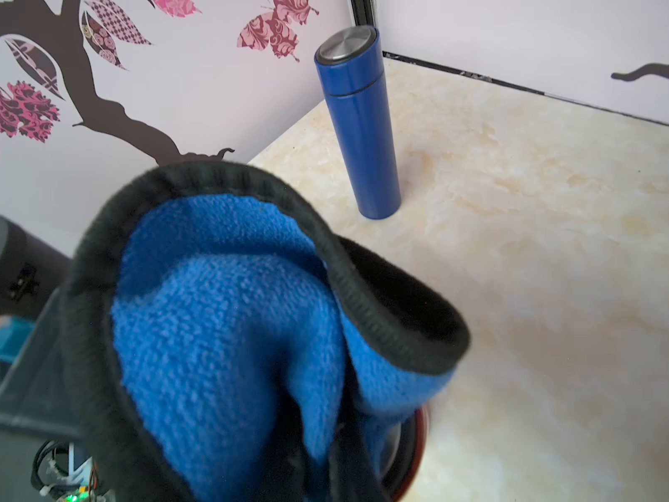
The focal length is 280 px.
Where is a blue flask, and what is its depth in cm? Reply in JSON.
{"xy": [349, 60], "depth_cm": 25.4}
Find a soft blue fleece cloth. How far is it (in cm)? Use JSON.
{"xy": [232, 325], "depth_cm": 6.9}
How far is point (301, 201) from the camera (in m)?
0.08
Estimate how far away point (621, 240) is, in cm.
31.7
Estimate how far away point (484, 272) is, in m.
0.35
